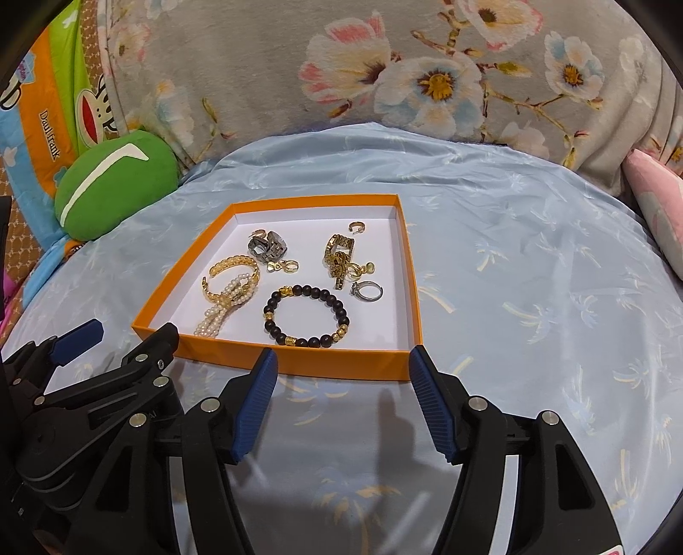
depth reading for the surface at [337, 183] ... 40 centimeters
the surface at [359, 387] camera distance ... 15 centimeters
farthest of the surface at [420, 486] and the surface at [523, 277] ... the surface at [523, 277]
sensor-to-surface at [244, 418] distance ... 7 centimeters
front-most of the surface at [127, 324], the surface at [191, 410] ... the surface at [191, 410]
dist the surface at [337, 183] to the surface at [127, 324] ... 36 centimeters
